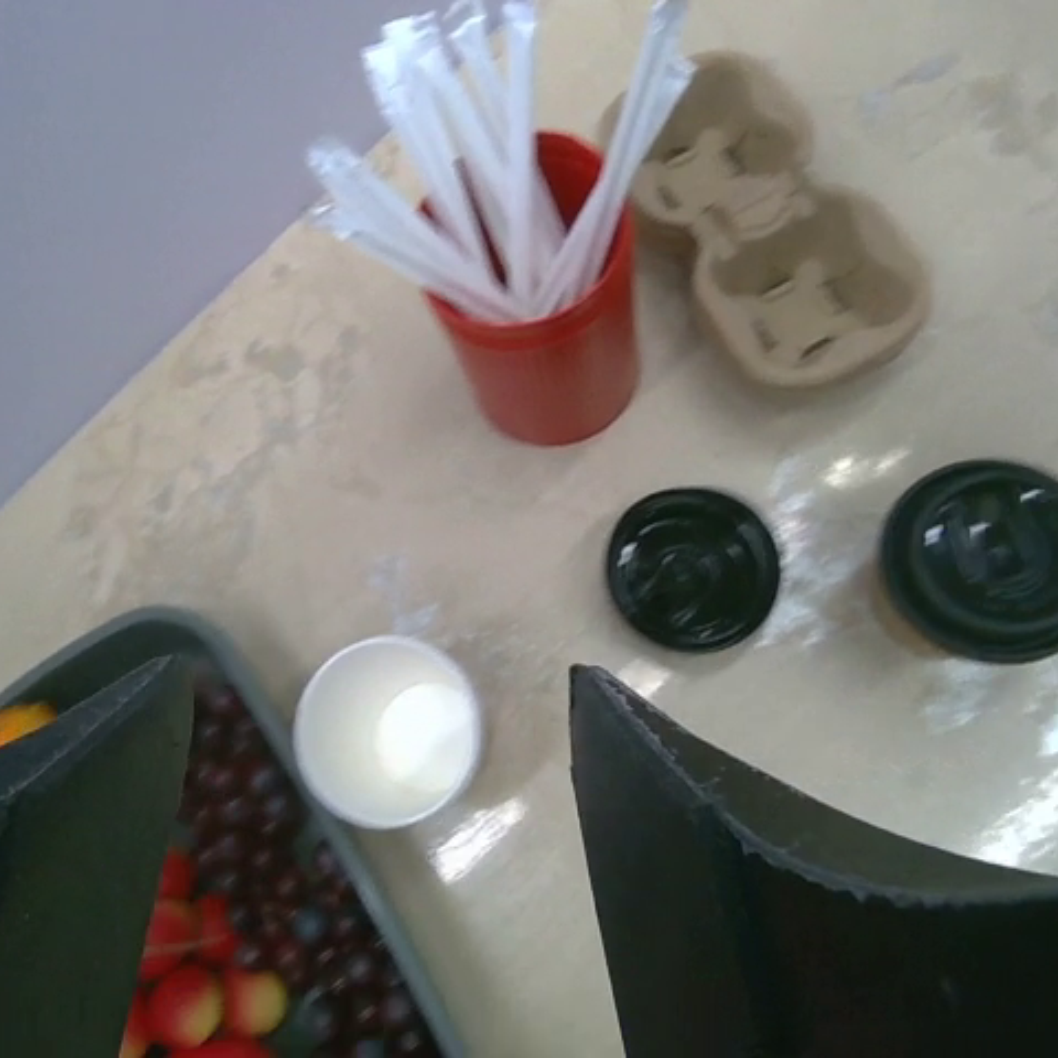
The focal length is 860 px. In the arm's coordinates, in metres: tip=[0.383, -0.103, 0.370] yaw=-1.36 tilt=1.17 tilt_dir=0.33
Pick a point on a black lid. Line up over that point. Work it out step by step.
Black lid: pixel (995, 556)
Where the gripper would land: (581, 770)
Gap right in the image ≈ 0.187 m
Gap up in the image ≈ 0.079 m
Image right, in the arm's axes = (cos(yaw), sin(yaw)) = (cos(-1.36), sin(-1.36)) = (0.209, -0.978)
Image up, in the arm's axes = (-sin(yaw), cos(yaw)) = (0.978, 0.209)
Move = gap right · image right + gap up · image up = 0.187 · (0.209, -0.978) + 0.079 · (0.978, 0.209) = (0.116, -0.166) m
Target = tip + move = (0.383, -0.103) + (0.116, -0.166) = (0.499, -0.269) m
Distance to move = √(0.116² + (-0.166)²) = 0.203 m
Lined up already (within 0.02 m)? 0.203 ≥ 0.02, so no
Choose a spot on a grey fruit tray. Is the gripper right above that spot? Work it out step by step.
Grey fruit tray: pixel (148, 633)
Where the gripper would land: (581, 770)
Gap right in the image ≈ -0.246 m
Gap up in the image ≈ 0.080 m
Image right, in the arm's axes = (cos(yaw), sin(yaw)) = (cos(-1.36), sin(-1.36)) = (0.209, -0.978)
Image up, in the arm's axes = (-sin(yaw), cos(yaw)) = (0.978, 0.209)
Move = gap right · image right + gap up · image up = -0.246 · (0.209, -0.978) + 0.080 · (0.978, 0.209) = (0.027, 0.257) m
Target = tip + move = (0.383, -0.103) + (0.027, 0.257) = (0.410, 0.154) m
Distance to move = √(0.027² + 0.257²) = 0.258 m
Lined up (within 0.02 m)? 0.258 ≥ 0.02, so no
